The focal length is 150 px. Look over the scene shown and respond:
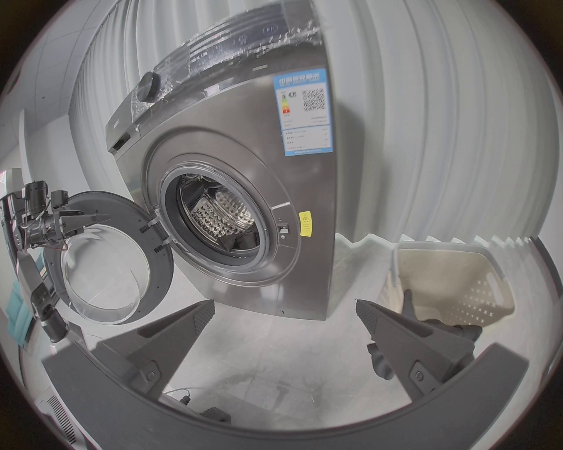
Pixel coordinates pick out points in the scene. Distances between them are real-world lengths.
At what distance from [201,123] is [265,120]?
10.8cm

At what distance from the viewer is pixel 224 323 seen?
0.593 m

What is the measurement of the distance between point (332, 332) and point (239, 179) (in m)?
0.619

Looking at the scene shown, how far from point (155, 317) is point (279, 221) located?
0.942m

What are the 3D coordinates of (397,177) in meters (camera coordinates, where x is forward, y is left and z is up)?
(0.608, -0.555, 0.226)

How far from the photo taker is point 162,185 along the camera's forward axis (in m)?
0.303

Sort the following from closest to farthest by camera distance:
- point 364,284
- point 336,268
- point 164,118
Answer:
point 164,118 < point 364,284 < point 336,268

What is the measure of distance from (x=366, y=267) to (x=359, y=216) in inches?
10.56

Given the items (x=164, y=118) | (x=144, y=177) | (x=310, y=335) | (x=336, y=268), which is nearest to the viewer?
(x=164, y=118)

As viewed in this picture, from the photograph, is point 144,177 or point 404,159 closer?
point 144,177

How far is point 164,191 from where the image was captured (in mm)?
313

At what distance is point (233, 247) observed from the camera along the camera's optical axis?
505mm

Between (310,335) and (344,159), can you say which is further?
(344,159)

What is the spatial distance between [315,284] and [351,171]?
546 millimetres

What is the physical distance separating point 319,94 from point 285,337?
709 mm

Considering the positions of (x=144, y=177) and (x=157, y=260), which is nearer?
(x=144, y=177)

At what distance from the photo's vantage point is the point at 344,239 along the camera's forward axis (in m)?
0.910

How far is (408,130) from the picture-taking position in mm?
464

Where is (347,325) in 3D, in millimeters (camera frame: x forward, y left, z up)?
(508, -261, -403)

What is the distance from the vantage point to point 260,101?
16.5 centimetres

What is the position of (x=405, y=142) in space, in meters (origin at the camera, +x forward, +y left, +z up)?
(0.504, -0.538, 0.358)

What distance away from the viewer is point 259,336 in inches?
20.94

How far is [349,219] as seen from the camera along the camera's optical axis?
802mm
